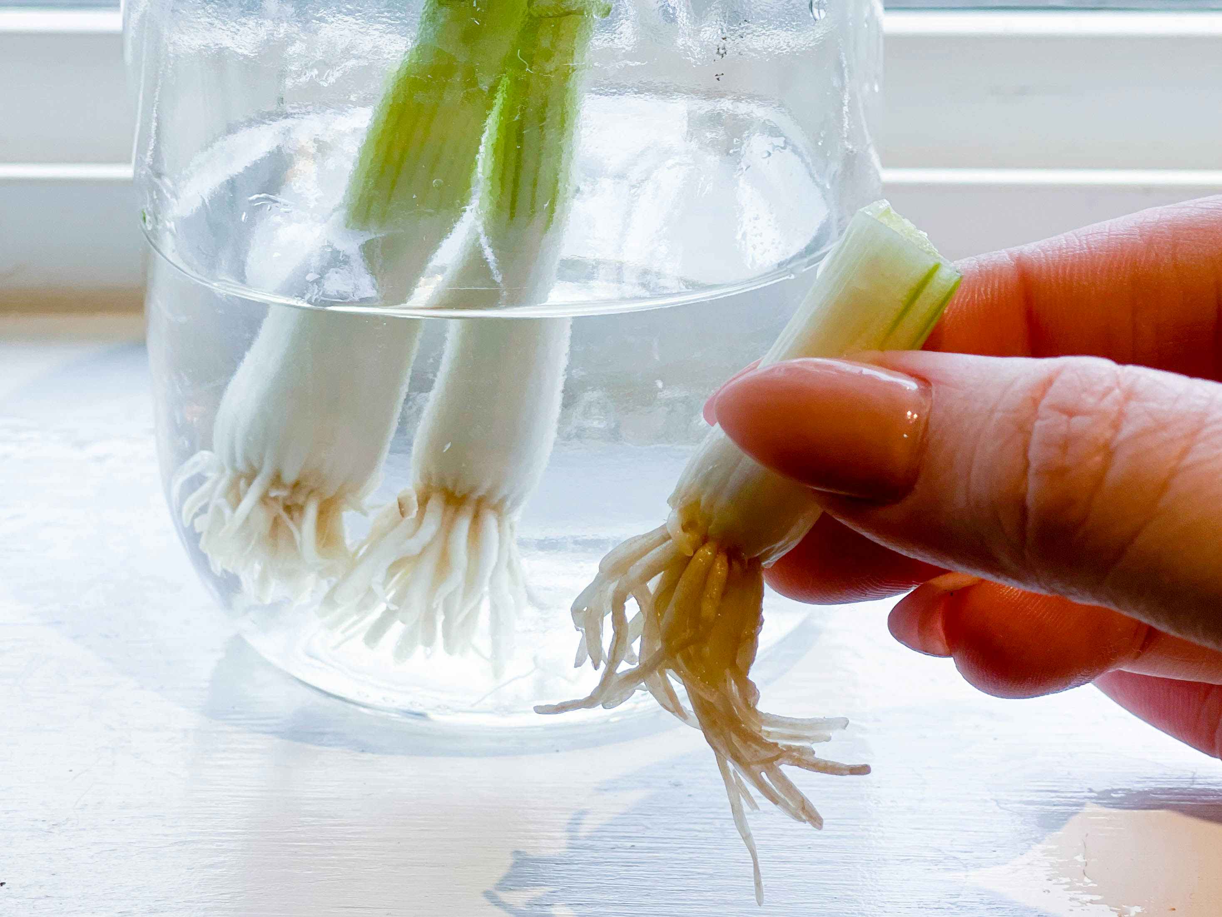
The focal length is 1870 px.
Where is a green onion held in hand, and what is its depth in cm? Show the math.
Location: (752, 535)
Endpoints: (757, 896), (883, 202)
Size in the image = √((883 − 757)² + (896 − 202)²) = 705 px
True size ≈ 6.4 cm
Distance = focal length × true size / size in the image = 1870 × 6.4 / 705 = 17.0 cm
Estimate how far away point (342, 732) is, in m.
0.21
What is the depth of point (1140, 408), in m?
0.15
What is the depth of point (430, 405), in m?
0.19
